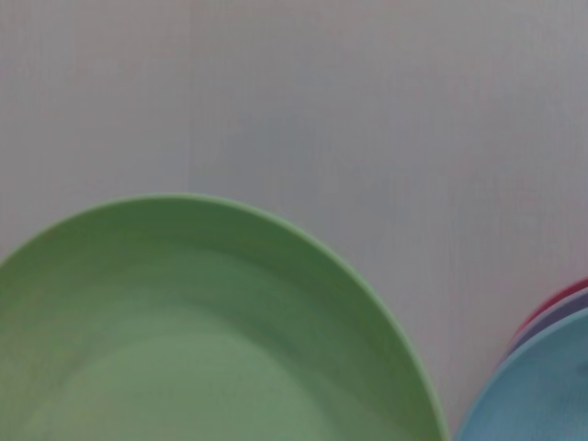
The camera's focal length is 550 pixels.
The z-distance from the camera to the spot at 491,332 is 32.4 cm.
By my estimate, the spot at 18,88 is 43.2 cm from the camera.
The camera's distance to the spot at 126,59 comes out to 41.7 cm.
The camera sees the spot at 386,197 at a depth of 34.7 cm.
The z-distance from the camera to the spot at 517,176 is 32.3 cm.
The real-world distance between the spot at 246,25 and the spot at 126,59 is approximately 9.7 cm.
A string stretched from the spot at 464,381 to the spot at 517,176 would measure 12.3 cm.
